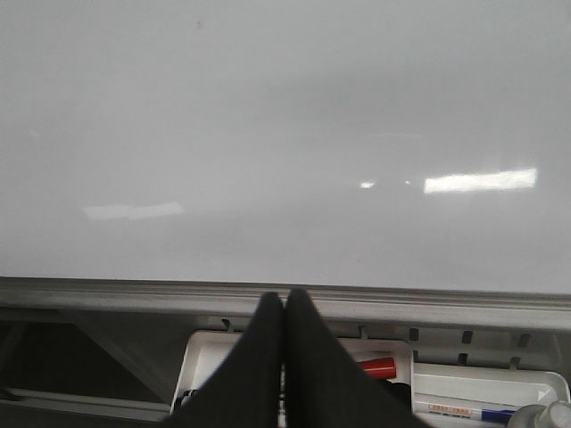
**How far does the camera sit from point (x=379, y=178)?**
Close to 23.4 cm.

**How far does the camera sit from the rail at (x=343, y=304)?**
Close to 24.4 cm.

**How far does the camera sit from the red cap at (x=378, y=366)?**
Close to 36.6 cm.

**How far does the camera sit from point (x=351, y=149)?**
Close to 23.6 cm.

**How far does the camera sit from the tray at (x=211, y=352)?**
Close to 40.4 cm.

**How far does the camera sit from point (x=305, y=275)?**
Close to 25.0 cm.

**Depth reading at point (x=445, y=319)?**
The camera is 23.0 cm from point (x=445, y=319).

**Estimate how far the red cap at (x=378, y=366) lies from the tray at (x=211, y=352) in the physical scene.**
~15.2 cm

